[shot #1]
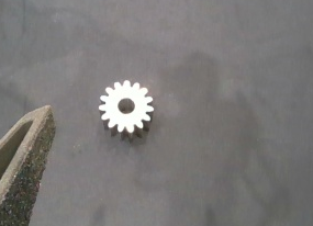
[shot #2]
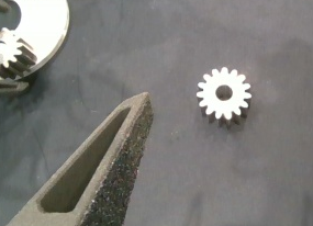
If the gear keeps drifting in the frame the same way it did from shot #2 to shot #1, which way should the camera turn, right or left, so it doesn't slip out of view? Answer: Left.
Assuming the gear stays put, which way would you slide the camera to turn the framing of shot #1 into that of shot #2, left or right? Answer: Left.
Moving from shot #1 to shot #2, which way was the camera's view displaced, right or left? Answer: Left.
